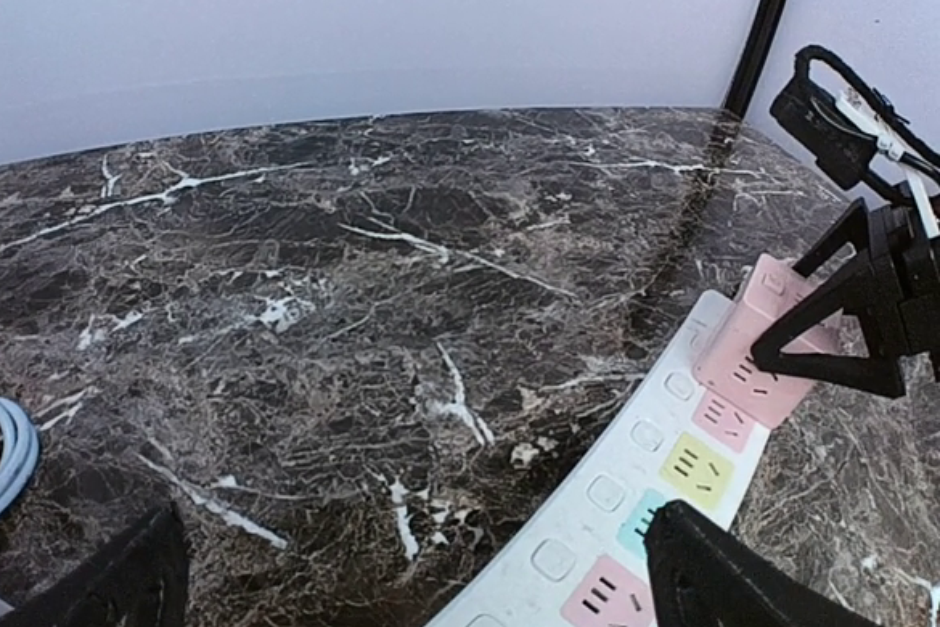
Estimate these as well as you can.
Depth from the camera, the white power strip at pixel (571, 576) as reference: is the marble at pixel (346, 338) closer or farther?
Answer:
Farther
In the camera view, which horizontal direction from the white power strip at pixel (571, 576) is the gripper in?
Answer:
Left
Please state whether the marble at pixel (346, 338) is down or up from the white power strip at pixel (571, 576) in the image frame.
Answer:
Up
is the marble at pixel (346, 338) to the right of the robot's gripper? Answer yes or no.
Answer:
No
